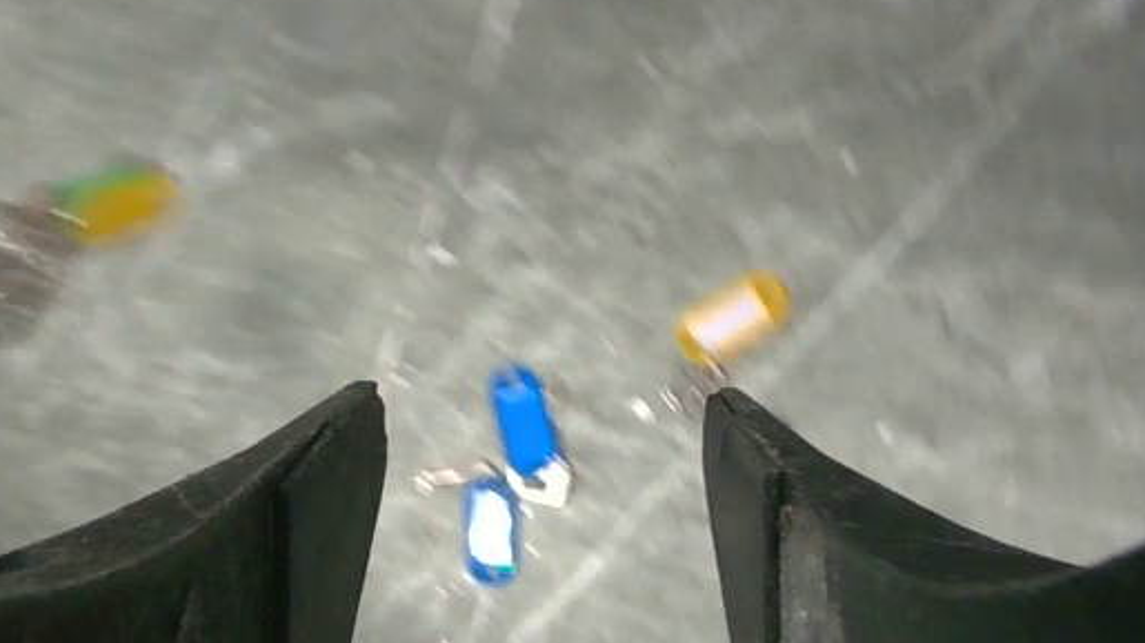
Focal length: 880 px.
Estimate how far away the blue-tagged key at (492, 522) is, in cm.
39.6
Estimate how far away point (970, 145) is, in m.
0.337
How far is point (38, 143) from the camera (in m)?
0.449
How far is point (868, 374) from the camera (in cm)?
34.7
